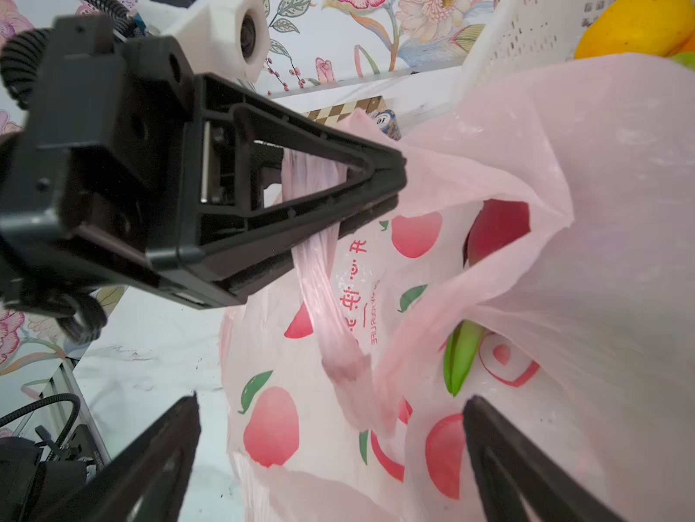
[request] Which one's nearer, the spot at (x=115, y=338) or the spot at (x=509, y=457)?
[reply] The spot at (x=509, y=457), by the look of it.
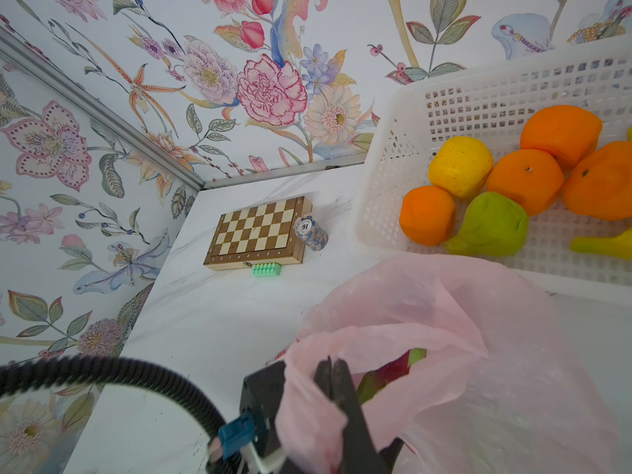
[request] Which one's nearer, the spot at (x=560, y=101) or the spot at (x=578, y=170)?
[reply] The spot at (x=578, y=170), by the look of it.
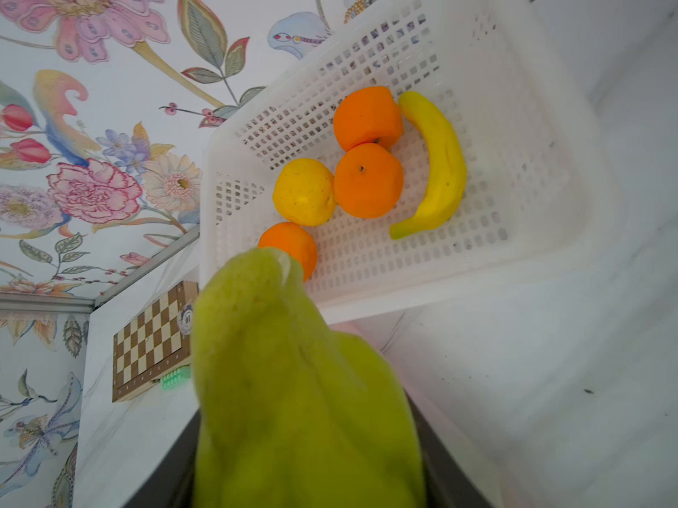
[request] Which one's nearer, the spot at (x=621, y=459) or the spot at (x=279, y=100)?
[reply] The spot at (x=621, y=459), by the look of it.
